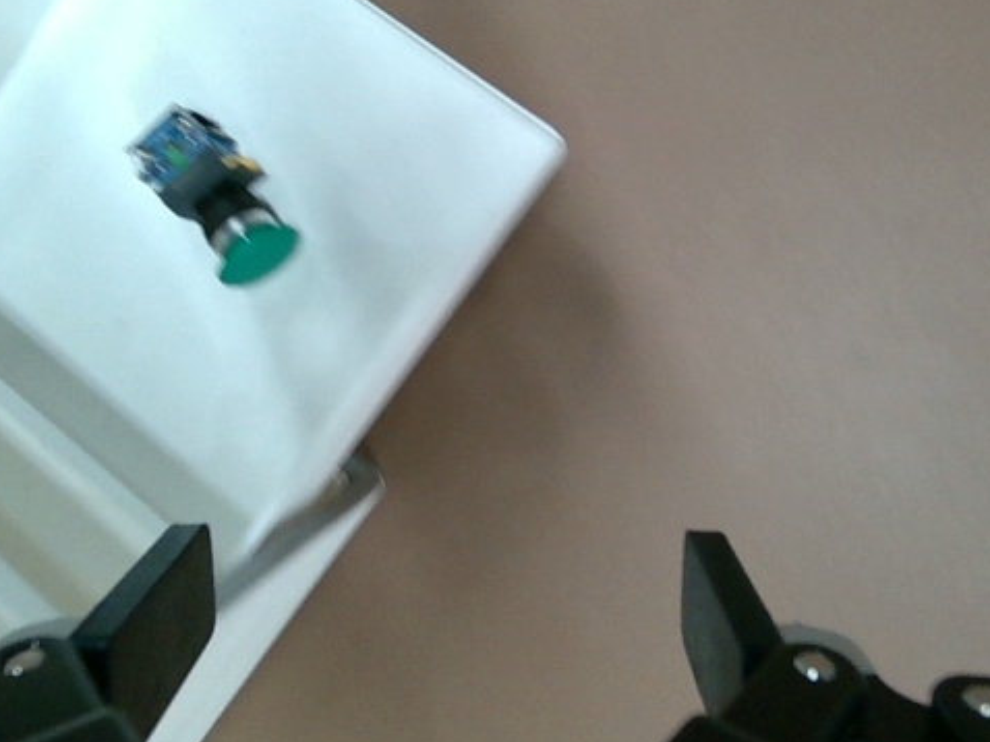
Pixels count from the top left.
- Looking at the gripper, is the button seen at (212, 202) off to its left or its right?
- Left
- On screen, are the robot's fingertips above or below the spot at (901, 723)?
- Above
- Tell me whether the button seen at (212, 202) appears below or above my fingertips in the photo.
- Above
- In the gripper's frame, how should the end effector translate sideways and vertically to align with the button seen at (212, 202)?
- 114 mm to the left, 63 mm up
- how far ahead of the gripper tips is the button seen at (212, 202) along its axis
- 188 mm
